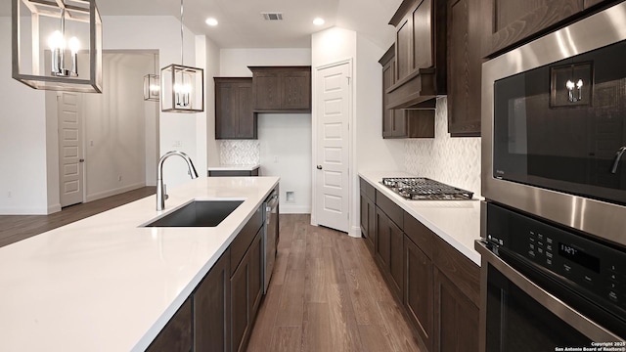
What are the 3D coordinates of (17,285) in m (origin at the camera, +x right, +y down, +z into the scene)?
(-0.81, 0.30, 0.95)

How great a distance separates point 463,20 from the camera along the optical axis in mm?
2104

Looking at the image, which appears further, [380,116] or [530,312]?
[380,116]

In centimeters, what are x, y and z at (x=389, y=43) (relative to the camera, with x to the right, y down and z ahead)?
(104, -179, 470)

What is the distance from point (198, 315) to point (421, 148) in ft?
11.3

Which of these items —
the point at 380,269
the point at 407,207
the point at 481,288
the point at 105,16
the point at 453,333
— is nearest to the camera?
the point at 481,288

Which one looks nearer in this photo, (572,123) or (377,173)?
(572,123)

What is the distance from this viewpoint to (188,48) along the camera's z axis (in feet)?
20.3

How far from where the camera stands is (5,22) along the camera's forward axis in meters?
6.14

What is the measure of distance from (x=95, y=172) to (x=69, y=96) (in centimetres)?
172

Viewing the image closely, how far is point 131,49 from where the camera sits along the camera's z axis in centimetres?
612

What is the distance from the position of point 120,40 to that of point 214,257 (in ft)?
20.6

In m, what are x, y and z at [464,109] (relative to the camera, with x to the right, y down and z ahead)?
(0.90, -0.40, 2.07)

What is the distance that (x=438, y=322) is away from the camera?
69.1 inches

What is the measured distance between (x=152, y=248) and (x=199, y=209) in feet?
4.12

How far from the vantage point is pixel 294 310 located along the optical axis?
2805 mm

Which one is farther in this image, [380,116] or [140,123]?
[140,123]

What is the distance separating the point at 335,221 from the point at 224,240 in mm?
4029

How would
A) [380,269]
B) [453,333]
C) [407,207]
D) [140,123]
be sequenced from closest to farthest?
[453,333] → [407,207] → [380,269] → [140,123]

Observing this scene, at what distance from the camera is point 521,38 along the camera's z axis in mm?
951

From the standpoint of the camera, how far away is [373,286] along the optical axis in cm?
327

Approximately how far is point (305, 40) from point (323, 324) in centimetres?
504

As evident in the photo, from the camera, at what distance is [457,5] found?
7.20ft
